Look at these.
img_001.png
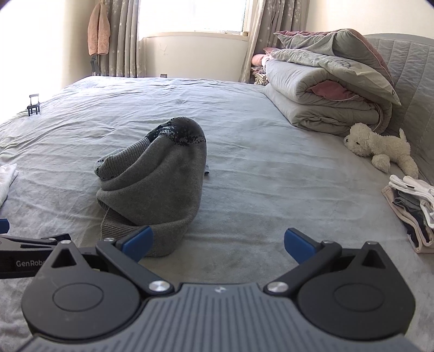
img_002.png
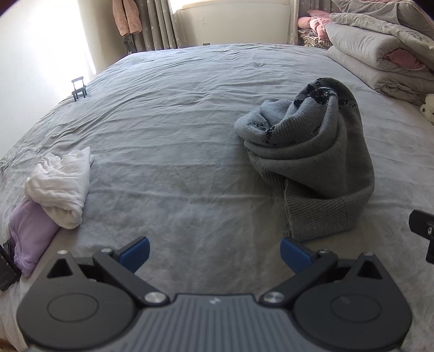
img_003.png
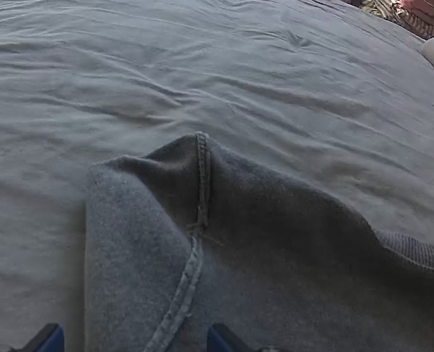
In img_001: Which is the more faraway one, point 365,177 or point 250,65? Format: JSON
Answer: {"value": "point 250,65"}
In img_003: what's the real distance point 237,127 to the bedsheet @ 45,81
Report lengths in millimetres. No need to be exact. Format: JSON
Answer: {"value_mm": 187}
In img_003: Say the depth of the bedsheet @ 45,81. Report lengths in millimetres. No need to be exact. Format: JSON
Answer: {"value_mm": 345}
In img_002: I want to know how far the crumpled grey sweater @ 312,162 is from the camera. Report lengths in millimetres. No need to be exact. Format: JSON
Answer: {"value_mm": 196}
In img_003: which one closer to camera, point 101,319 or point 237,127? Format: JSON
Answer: {"value": "point 101,319"}
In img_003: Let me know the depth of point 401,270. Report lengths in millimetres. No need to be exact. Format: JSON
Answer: {"value_mm": 241}
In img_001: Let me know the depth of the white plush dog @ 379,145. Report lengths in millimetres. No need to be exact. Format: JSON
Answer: {"value_mm": 512}
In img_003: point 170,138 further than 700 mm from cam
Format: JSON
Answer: {"value": false}
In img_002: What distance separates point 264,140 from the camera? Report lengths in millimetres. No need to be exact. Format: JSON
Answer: {"value_mm": 224}
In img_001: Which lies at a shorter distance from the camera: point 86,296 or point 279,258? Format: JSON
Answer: {"value": "point 86,296"}
